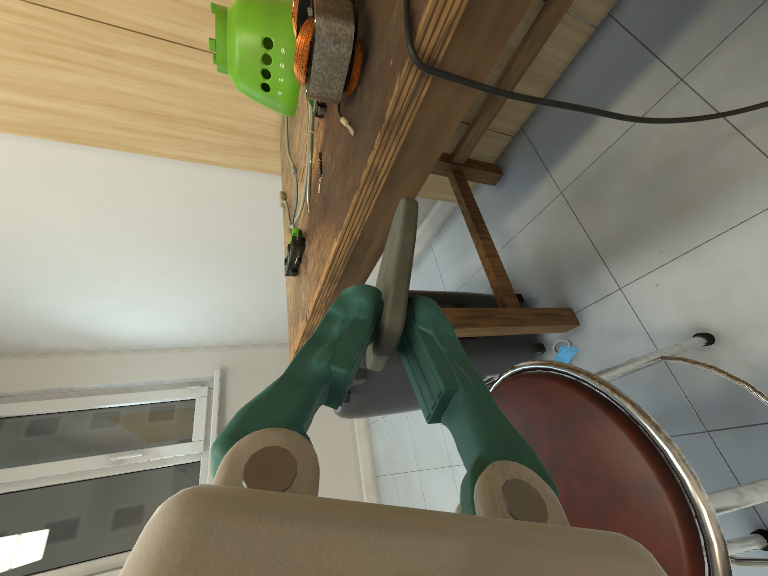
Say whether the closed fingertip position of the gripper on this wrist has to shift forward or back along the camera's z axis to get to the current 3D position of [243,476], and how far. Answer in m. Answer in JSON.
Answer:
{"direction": "back", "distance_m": 0.067}

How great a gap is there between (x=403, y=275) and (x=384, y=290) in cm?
1.5

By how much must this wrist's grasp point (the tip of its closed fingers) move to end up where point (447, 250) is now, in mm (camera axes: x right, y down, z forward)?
(265, -167, 1231)

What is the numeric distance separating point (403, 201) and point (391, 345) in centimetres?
6.0

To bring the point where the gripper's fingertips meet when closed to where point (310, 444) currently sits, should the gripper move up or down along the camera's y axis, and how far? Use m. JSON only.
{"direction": "down", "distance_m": 0.021}

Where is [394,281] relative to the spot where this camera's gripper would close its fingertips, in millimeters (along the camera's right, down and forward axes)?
(2, -12, -14)

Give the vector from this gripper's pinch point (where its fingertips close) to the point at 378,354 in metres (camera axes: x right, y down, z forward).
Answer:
(-0.003, 0.013, -0.014)

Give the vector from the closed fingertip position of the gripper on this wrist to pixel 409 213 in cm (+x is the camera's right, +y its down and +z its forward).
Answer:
(0.8, -3.9, 0.2)

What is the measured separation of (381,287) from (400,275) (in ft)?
0.096

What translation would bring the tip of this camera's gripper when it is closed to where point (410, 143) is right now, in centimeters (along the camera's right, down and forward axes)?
(2.0, -12.6, 13.6)

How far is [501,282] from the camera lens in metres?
0.801

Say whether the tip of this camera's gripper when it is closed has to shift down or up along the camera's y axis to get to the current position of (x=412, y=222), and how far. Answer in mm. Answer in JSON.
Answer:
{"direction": "up", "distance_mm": 35}

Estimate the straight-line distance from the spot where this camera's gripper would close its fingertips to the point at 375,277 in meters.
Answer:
1.555

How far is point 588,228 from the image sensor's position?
79.7cm

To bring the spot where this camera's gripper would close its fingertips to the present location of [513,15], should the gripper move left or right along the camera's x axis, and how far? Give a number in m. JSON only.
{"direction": "right", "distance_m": 0.076}

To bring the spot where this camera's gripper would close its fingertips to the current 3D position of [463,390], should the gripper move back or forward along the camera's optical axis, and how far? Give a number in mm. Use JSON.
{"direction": "back", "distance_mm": 35}

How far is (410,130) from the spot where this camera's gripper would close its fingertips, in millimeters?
183

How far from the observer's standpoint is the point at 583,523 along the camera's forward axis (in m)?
0.330

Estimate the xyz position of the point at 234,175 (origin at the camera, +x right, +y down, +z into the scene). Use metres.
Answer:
(-0.458, -0.345, 0.988)

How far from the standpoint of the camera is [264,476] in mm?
57
